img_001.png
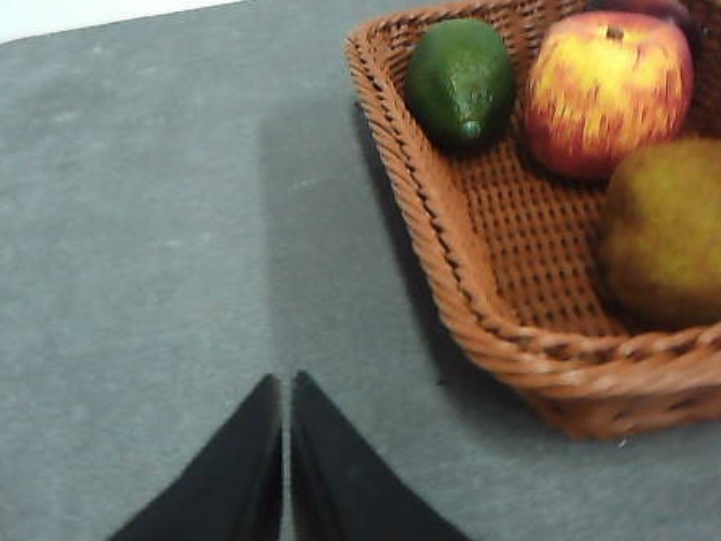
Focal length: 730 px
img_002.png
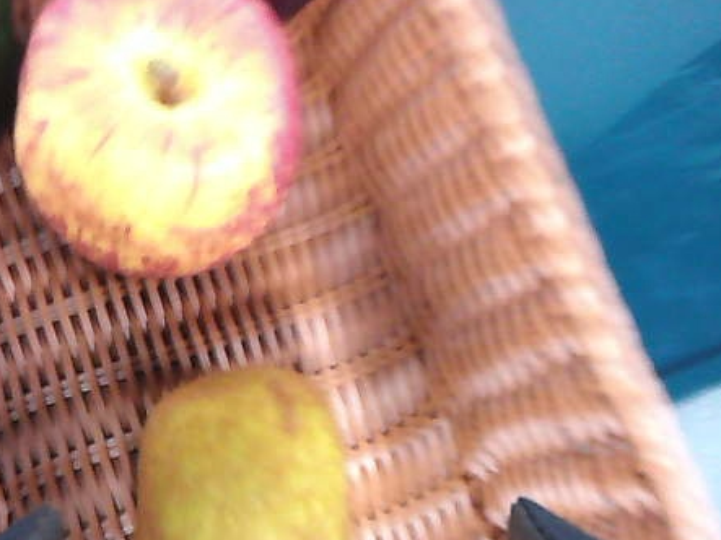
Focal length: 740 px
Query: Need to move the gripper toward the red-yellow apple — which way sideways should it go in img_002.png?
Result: left
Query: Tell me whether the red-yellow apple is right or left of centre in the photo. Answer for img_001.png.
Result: right
